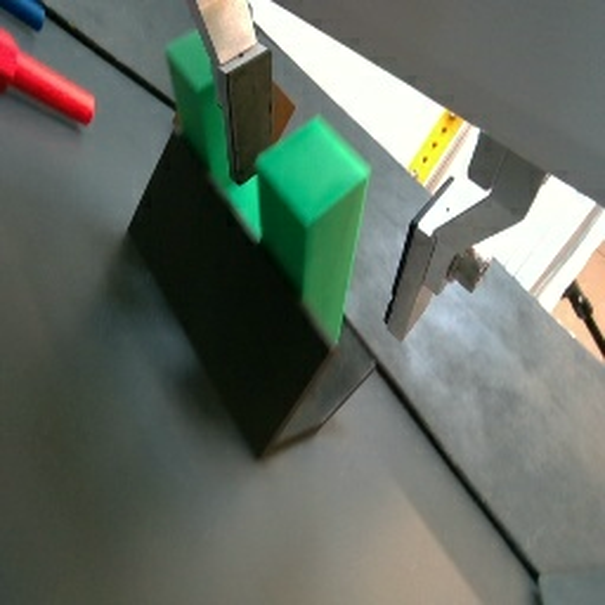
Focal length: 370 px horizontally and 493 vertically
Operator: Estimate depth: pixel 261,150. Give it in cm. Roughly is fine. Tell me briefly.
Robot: I'd say 16 centimetres.
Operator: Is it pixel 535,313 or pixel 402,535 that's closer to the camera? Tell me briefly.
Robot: Pixel 402,535 sits closer.
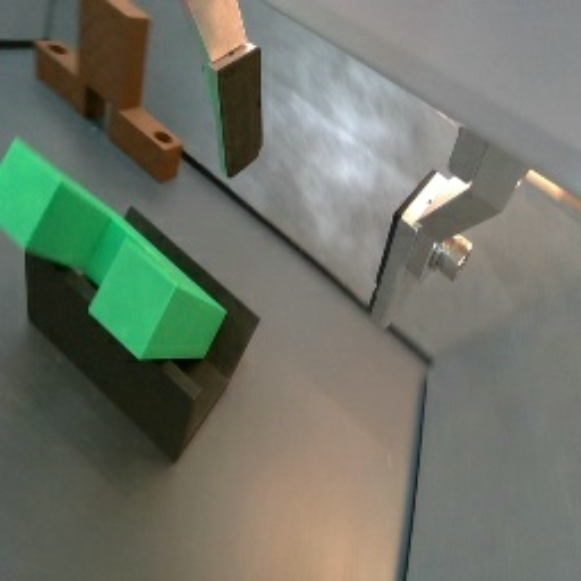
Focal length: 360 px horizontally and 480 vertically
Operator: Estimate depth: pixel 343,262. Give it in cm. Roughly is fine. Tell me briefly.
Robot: I'd say 40 centimetres.
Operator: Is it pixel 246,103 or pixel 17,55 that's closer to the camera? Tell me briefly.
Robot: Pixel 246,103 sits closer.
